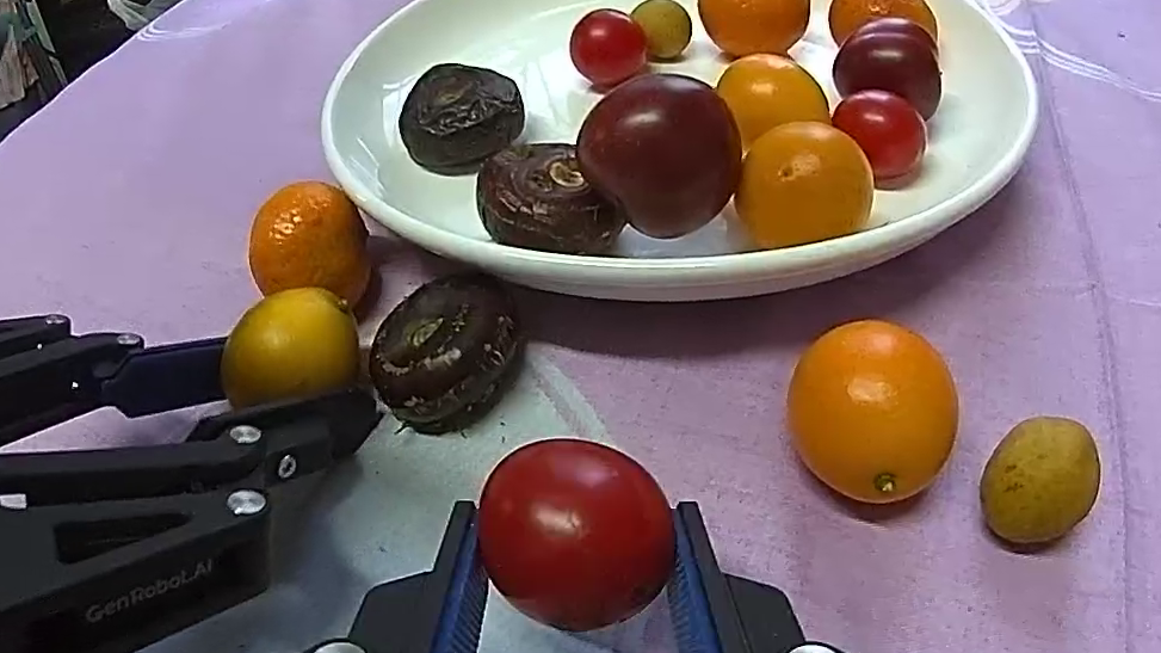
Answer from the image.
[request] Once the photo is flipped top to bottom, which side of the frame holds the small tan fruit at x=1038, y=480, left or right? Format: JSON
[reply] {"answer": "right"}
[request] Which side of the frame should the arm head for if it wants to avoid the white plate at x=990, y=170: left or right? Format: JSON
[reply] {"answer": "left"}
